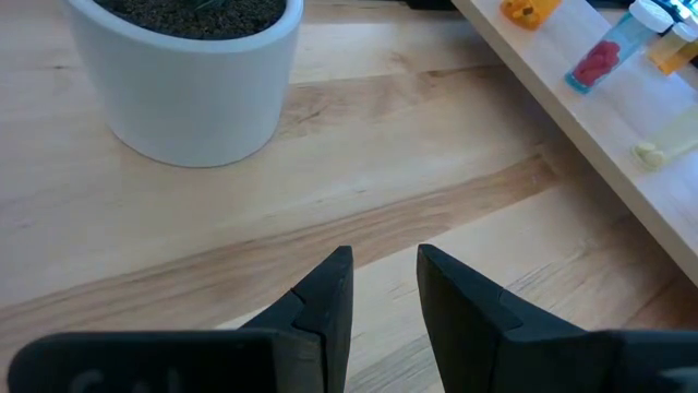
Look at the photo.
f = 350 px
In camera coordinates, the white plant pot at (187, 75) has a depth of 130 millimetres.
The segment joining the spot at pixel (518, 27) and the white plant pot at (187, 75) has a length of 267 millimetres.
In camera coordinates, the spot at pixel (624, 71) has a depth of 311 millimetres.
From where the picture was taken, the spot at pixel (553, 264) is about 224 millimetres away.
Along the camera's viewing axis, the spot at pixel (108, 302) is 138 millimetres out.
